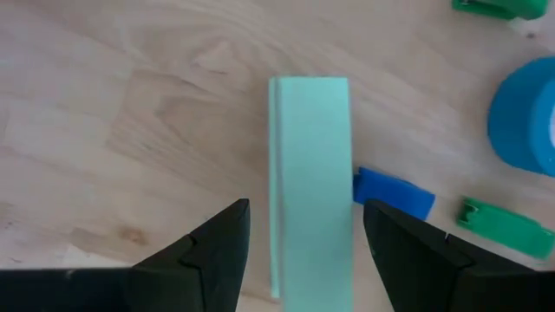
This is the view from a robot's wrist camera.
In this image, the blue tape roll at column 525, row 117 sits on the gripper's right.
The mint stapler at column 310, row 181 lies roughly 1.0 cm from the fingertips.
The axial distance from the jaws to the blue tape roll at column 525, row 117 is 3.8 cm.
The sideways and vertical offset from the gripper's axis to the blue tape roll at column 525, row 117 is 10.9 cm to the right and 2.8 cm up.
